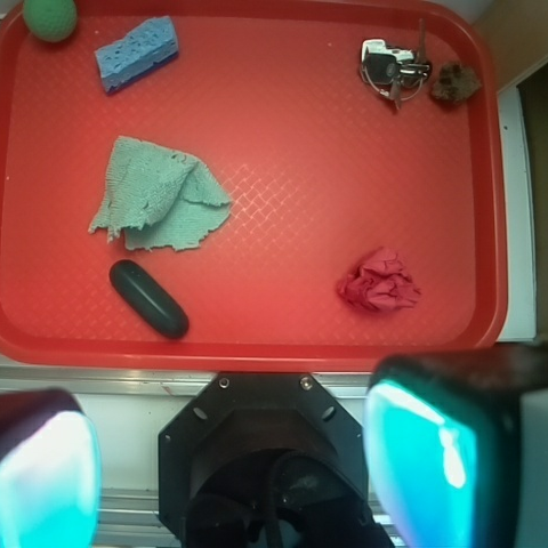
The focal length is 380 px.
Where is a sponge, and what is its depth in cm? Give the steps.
Location: (136, 51)
Edges: (100, 72), (175, 30)
Span in the image = √((175 - 100)² + (72 - 30)²) = 86 px
True span ≈ 6.5 cm
Depth = focal length · true span / span in the image = 380 · 6.5 / 86 = 28.7 cm
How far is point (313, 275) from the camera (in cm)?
29.1
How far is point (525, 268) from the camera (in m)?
0.318
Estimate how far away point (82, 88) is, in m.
0.296
